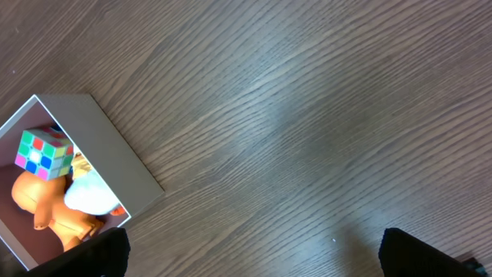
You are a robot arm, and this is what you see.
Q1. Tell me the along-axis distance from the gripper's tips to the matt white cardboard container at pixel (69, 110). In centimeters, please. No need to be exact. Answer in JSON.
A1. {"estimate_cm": 26}

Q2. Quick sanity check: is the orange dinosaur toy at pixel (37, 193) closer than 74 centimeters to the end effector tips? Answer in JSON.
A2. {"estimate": true}

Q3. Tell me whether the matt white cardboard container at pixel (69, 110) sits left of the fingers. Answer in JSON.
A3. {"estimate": true}

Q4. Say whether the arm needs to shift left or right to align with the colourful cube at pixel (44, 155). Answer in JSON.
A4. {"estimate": "left"}

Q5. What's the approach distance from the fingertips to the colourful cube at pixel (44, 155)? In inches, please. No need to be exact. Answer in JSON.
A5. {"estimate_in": 10}

